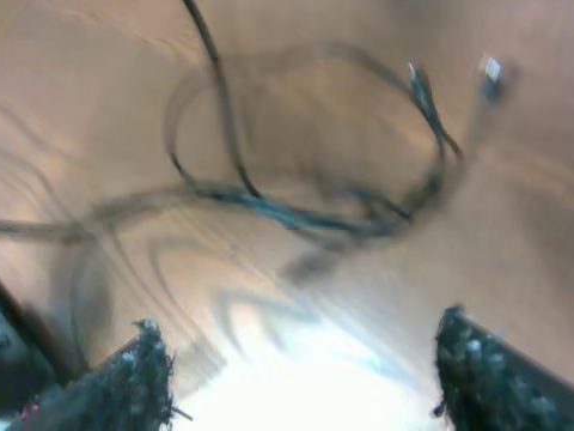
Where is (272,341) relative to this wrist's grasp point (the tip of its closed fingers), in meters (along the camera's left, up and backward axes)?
(0.014, -0.081, -0.261)

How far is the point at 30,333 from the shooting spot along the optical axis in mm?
463

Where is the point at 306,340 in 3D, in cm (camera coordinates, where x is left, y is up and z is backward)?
(-1.8, -11.1, -34.4)

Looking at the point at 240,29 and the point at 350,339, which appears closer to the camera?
the point at 350,339

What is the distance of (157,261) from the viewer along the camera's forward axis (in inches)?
16.98

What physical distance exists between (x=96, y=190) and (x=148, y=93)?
14.4 cm

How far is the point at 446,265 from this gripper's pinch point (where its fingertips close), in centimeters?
25.6

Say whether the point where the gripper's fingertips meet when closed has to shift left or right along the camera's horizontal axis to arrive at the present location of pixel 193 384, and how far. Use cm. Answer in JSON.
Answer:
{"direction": "left", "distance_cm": 9.1}

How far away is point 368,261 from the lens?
34.1cm

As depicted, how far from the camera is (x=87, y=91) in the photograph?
1.842 ft

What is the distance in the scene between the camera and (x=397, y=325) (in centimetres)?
31.8

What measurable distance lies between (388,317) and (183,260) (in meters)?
0.221

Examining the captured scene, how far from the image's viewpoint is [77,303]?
1.511ft

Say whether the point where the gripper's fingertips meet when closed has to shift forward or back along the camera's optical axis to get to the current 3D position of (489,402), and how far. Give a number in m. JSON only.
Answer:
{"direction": "back", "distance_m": 0.032}

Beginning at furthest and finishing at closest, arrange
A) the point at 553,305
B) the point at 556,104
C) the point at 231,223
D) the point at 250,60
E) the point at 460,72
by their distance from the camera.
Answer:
the point at 250,60, the point at 231,223, the point at 460,72, the point at 556,104, the point at 553,305

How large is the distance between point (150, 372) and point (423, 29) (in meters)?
0.402

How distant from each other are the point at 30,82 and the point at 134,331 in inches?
18.65

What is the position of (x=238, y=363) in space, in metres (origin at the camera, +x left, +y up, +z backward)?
(0.045, -0.138, -0.363)

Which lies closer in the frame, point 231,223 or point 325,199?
point 325,199

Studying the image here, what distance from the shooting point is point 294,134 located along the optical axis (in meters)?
0.405

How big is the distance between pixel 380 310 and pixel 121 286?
29.1 cm

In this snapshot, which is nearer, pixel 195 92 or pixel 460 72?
pixel 460 72

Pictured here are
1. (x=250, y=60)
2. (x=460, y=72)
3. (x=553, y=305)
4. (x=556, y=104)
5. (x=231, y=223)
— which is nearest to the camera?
(x=553, y=305)

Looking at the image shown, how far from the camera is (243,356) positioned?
1.191 feet

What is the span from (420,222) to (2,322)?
48.6 cm

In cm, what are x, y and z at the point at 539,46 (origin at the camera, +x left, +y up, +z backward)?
(-22.1, 14.8, -33.3)

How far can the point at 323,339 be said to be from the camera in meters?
0.339
